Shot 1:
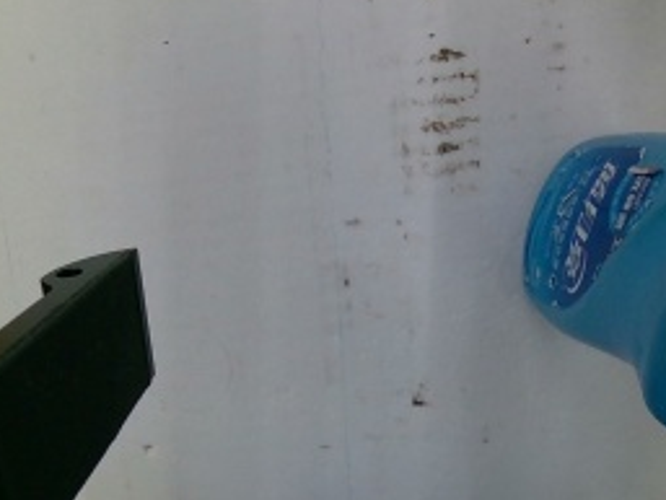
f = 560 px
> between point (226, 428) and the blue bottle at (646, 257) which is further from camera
Point (226, 428), it's more distant.
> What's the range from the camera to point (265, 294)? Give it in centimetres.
Around 30.3 centimeters.
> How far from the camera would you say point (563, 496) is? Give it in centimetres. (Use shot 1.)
Looks like 30.1 centimeters.
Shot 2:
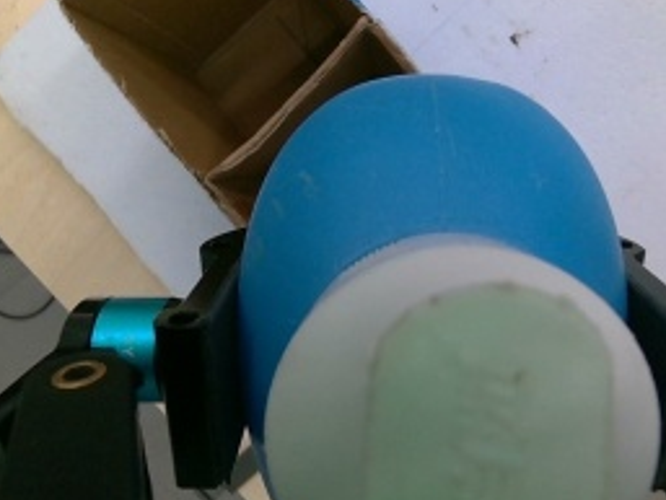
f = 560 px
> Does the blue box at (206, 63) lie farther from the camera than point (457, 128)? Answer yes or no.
Yes
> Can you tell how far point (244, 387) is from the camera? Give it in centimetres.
It's about 9.3 centimeters away.
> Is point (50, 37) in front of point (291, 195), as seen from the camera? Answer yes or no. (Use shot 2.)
No
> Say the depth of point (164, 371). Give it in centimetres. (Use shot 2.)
I'd estimate 8.3 centimeters.
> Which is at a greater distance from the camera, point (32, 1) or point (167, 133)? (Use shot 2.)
Farther: point (32, 1)
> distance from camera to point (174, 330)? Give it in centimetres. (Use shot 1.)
It's roughly 31.2 centimeters from the lens.
